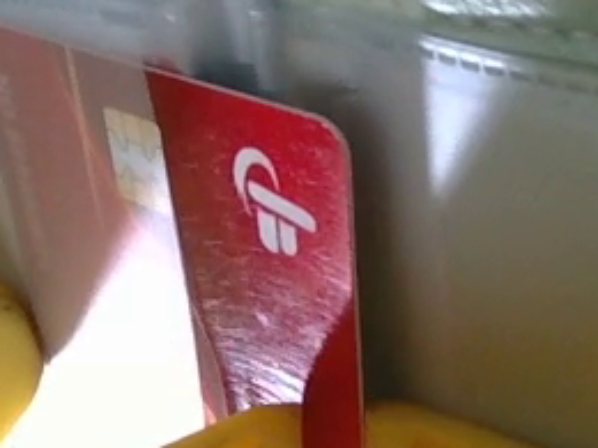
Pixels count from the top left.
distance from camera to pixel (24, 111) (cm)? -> 10.5
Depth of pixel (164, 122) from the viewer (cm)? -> 8.8
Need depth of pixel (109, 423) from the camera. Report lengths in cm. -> 12.9
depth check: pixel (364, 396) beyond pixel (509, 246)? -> yes
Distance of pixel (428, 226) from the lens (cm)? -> 7.9
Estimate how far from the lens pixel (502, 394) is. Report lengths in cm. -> 8.2
